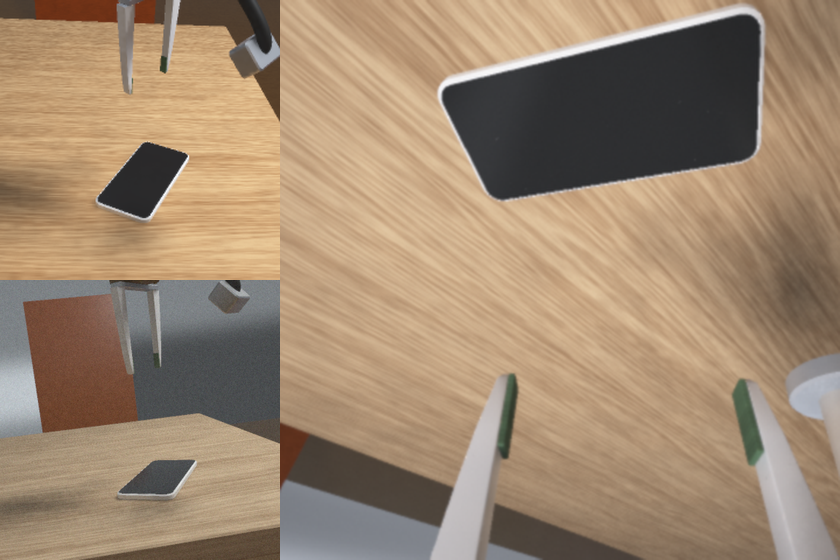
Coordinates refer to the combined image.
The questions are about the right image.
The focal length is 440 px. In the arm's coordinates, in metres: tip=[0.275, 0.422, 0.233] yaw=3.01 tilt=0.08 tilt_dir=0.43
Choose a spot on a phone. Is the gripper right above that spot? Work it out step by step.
Phone: at (614, 107)
Where the gripper would land: (633, 118)
Offset right in the image ≈ -0.010 m
Offset up in the image ≈ 0.007 m
Image right, in the arm's axes = (cos(yaw), sin(yaw)) = (cos(3.01), sin(3.01)) = (-0.991, 0.131)
Image up, in the arm's axes = (-sin(yaw), cos(yaw)) = (-0.131, -0.991)
Move = offset right * image right + offset up * image up = -0.010 * (-0.991, 0.131) + 0.007 * (-0.131, -0.991) = (0.009, -0.008) m
Target = tip + move = (0.275, 0.422) + (0.009, -0.008) = (0.284, 0.414) m
Distance to move = sqrt(0.009^2 + (-0.008)^2) = 0.012 m
Lined up (within 0.02 m)? 0.012 < 0.02, so yes
